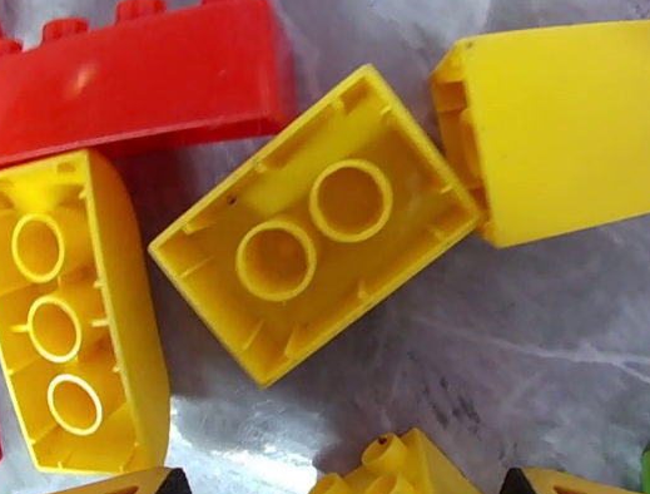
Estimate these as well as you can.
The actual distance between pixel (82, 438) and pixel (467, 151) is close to 9.5 cm.
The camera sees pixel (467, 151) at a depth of 8.7 cm.
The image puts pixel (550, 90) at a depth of 7.2 cm.
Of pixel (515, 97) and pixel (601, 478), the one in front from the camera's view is pixel (515, 97).
